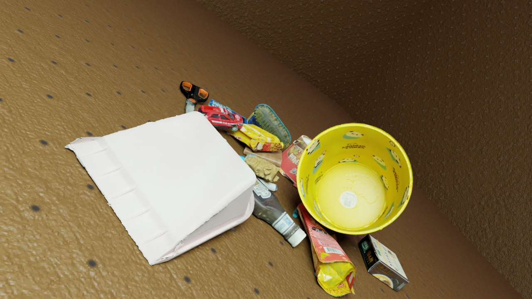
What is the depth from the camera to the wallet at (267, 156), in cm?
101.2
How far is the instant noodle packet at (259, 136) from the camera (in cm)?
99.6
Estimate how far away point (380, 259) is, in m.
0.934
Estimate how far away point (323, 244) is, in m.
0.752
